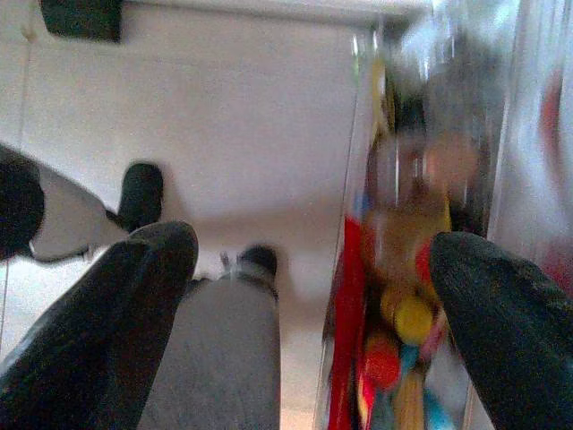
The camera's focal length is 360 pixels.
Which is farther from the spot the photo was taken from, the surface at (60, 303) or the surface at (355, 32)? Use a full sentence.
Comparing the surface at (60, 303) with the surface at (355, 32), the object at greater depth is the surface at (355, 32).
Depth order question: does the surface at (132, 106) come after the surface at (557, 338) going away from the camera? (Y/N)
Y.
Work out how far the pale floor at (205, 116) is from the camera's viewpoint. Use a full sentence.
The pale floor at (205, 116) is at a depth of 24.8 inches.
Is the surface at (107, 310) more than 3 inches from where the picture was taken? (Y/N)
N.
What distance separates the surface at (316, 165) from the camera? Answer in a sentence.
The distance from the camera to the surface at (316, 165) comes out to 24.9 inches.
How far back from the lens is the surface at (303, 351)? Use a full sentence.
From the lens, the surface at (303, 351) is about 26.1 inches away.
